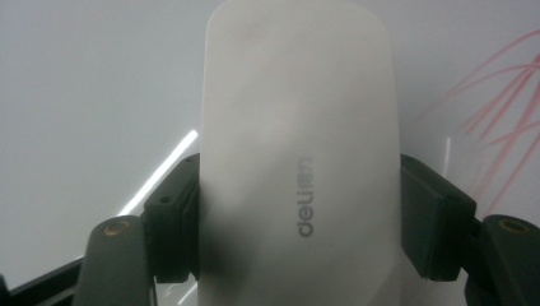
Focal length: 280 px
- distance camera the point at column 87, row 31
- roughly 18.0 cm
- What depth would a depth sensor at the camera report for the point at column 176, row 212?
- roughly 6.7 cm
- In the actual world, the point at column 87, row 31 is how far from the point at column 145, row 88?
- roughly 6.0 cm
- I want to know how far the point at column 413, row 160 is from the camera.
- roughly 8.5 cm
